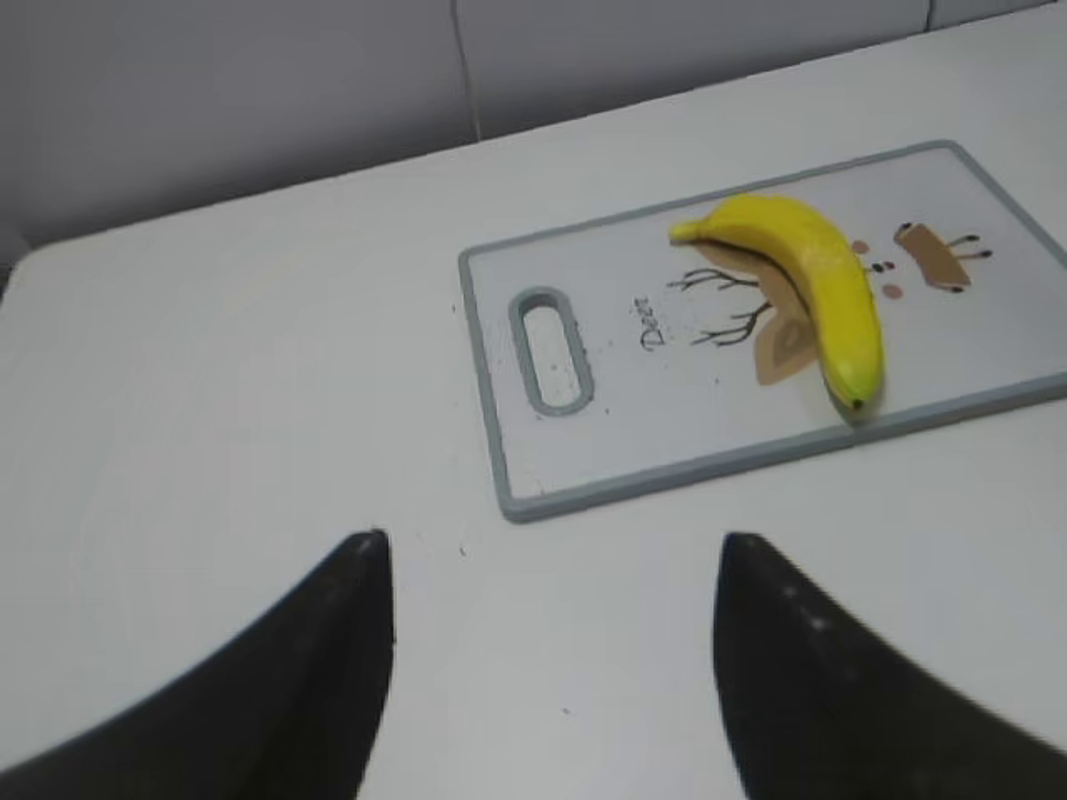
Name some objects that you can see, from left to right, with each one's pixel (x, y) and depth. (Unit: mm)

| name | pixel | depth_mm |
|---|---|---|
| gray cutting board | [614, 360] | 482 |
| yellow banana | [807, 247] | 475 |

